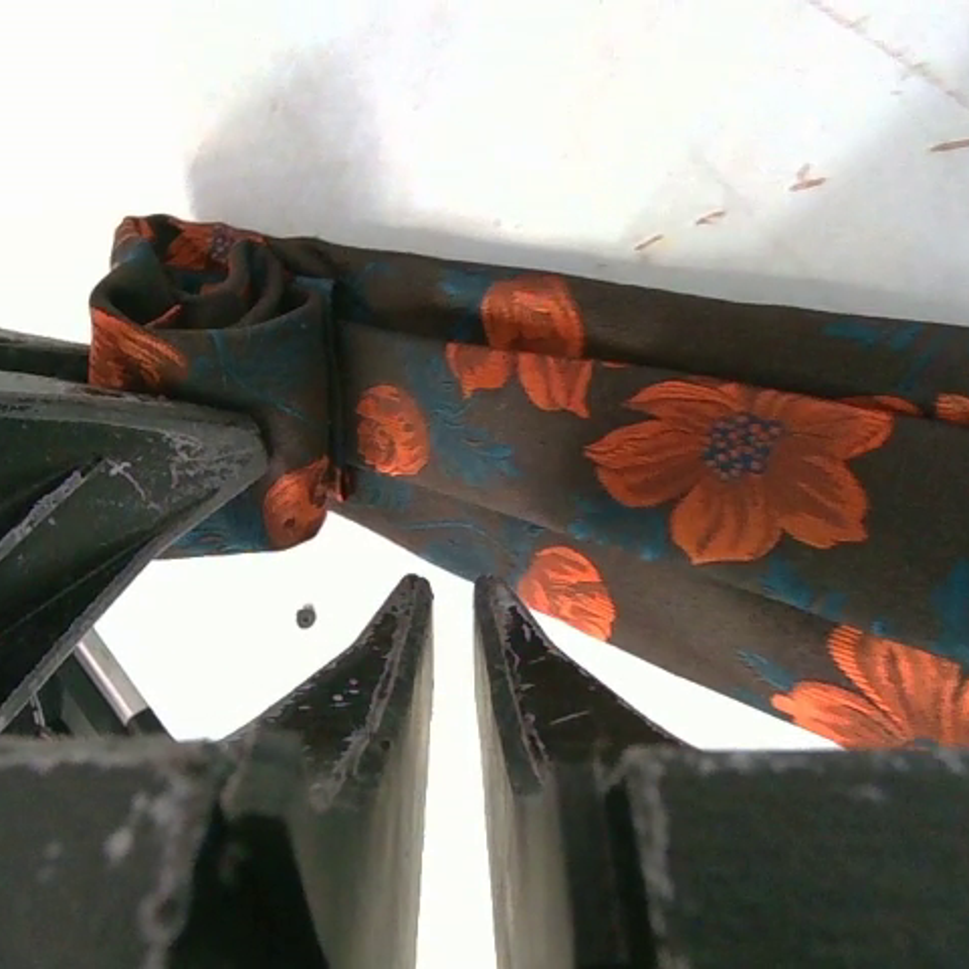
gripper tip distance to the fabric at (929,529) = 74 millimetres
